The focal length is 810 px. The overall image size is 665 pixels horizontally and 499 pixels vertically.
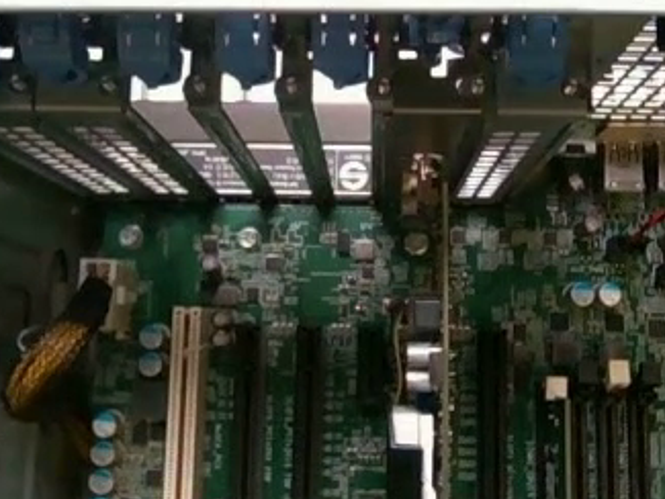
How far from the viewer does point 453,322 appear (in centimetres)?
27.6

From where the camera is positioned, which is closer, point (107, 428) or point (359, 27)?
point (359, 27)

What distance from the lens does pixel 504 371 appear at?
26.6 centimetres

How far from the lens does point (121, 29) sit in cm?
16.3

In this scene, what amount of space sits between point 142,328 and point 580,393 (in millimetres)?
148

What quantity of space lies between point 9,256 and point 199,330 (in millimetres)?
65

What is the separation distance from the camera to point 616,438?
265 millimetres

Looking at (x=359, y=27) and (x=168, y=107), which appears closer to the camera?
(x=359, y=27)

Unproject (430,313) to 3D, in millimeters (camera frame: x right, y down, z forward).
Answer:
(26, 17, 211)

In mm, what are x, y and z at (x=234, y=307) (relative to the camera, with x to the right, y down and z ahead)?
(-34, 20, 280)

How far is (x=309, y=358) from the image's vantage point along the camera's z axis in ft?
0.905

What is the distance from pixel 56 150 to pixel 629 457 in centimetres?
20.3

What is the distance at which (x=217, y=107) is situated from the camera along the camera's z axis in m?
0.180

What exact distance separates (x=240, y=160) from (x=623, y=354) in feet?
0.462

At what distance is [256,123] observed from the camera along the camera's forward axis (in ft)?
0.642

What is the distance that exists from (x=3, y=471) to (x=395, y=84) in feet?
0.517

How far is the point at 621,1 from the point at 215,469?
202 mm

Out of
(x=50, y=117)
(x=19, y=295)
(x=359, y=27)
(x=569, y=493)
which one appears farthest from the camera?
(x=569, y=493)

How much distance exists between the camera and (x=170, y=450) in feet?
0.862

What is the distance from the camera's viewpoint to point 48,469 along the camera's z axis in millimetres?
258

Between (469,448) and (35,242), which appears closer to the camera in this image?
(35,242)

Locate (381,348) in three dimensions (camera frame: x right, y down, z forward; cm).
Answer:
(1.7, 3.4, 27.4)

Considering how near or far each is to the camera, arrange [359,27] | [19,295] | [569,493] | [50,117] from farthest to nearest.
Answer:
1. [569,493]
2. [19,295]
3. [50,117]
4. [359,27]
